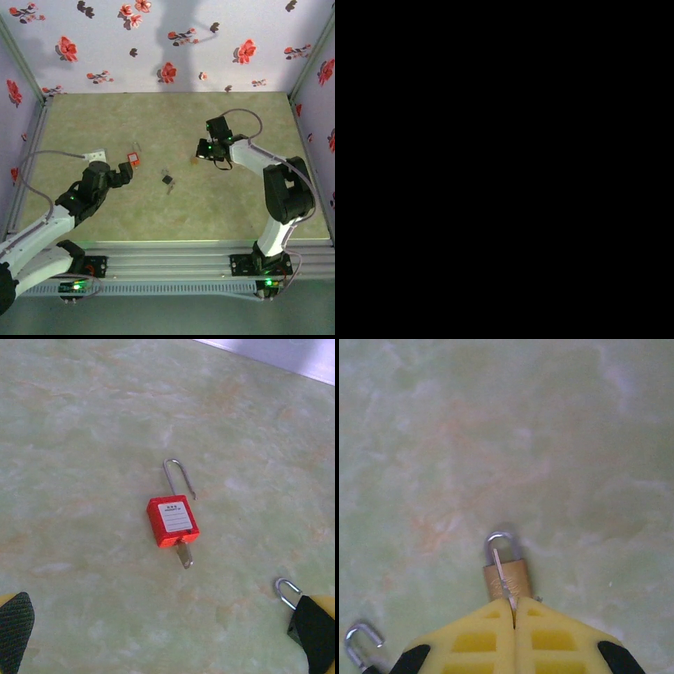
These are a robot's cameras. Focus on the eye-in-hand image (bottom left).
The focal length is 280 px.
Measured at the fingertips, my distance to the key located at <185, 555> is 17 cm.
